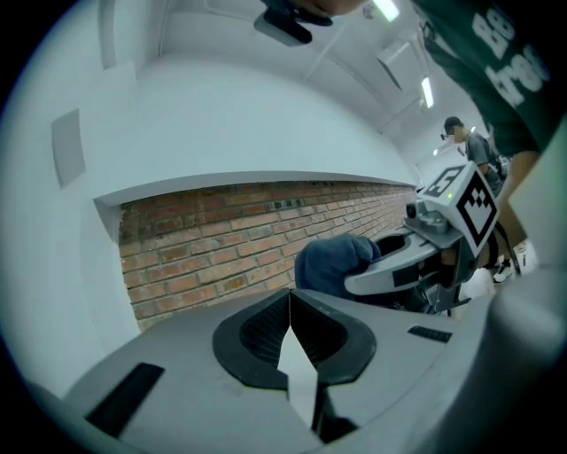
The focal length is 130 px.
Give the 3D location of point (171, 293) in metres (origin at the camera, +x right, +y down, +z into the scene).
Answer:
(-0.408, 0.238, 0.358)

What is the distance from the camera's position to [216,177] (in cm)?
44.6

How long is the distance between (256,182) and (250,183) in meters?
0.056

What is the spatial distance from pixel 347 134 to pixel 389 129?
118.35 inches

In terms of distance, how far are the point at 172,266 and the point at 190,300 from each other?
139 mm

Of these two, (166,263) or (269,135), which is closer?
(166,263)

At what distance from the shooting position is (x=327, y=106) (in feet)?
3.892

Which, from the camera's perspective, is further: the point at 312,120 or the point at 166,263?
the point at 312,120

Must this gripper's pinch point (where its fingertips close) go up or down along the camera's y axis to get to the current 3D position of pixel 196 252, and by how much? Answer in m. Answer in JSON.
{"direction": "down", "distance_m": 0.044}

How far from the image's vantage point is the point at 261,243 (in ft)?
1.877

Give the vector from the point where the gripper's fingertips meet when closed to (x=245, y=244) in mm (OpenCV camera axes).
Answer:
(-177, 22, 430)

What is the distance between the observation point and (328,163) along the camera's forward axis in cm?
75.3

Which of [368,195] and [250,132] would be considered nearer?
[250,132]

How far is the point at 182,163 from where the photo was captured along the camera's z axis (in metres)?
0.367

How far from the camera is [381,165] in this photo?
1366 millimetres

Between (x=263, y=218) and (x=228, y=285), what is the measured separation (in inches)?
12.77

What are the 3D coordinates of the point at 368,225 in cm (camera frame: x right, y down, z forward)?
(69.2, -0.5, 103.6)

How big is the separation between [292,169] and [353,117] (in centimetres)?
200.5

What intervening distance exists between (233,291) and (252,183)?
1.631ft

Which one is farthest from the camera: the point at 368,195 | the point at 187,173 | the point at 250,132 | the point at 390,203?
the point at 390,203

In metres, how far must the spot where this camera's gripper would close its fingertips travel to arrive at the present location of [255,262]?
0.457

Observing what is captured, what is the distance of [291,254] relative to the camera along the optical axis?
0.621 m

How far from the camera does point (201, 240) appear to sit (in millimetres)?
463

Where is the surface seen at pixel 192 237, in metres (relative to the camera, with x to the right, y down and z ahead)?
(-0.359, 0.042, 0.451)

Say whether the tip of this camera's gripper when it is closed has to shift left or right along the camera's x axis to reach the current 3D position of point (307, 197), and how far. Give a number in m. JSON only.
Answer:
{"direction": "right", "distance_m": 0.119}

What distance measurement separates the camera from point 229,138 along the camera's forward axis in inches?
18.89

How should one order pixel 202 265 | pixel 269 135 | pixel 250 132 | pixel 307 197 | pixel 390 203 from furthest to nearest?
1. pixel 390 203
2. pixel 307 197
3. pixel 269 135
4. pixel 250 132
5. pixel 202 265
